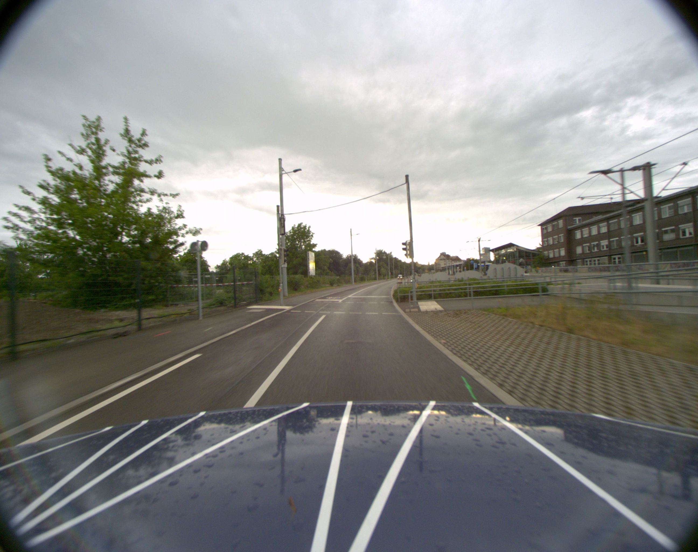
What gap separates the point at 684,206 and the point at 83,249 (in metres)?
72.1

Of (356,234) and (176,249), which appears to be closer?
(176,249)

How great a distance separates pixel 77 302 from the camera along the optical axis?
1499 centimetres

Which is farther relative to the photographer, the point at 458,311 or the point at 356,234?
the point at 356,234

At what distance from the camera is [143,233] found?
1495cm

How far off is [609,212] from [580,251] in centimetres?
1306

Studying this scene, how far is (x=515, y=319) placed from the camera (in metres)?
7.63

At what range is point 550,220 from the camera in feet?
232

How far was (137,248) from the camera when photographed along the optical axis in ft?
46.4

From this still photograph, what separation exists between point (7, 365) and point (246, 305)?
8.63 metres

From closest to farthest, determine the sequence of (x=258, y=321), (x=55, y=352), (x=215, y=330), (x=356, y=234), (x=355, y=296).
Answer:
(x=55, y=352), (x=215, y=330), (x=258, y=321), (x=355, y=296), (x=356, y=234)

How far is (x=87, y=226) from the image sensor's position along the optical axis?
13251mm

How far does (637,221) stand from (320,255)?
63.5 metres

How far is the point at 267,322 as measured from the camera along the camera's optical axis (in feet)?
29.6

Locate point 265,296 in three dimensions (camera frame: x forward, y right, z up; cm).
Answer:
(1617, -559, -117)

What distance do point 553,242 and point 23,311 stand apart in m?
95.4

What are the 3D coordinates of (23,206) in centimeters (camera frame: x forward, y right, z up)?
(1500, -2002, 439)

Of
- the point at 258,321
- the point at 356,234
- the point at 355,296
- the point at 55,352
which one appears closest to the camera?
the point at 55,352

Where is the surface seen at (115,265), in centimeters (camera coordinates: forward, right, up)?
(1506, -1446, 83)

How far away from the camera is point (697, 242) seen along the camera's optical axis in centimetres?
3655

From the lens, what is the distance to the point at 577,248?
2453 inches

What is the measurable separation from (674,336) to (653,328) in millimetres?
837

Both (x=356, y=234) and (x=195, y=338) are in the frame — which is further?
(x=356, y=234)
